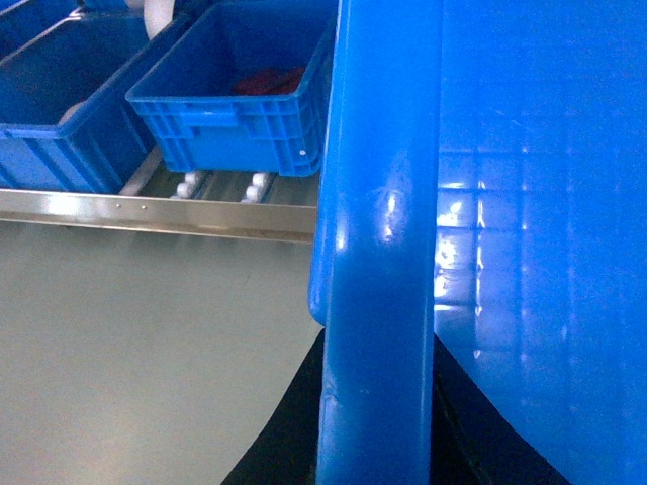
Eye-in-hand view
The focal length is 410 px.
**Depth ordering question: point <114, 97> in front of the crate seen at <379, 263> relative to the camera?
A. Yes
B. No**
B

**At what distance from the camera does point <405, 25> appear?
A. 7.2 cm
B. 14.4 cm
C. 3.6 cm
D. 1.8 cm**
A

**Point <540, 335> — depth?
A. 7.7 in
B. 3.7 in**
A

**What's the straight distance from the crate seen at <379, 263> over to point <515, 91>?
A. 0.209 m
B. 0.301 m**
A

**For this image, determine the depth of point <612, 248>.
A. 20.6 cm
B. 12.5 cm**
A

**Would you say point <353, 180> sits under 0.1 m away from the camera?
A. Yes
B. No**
A

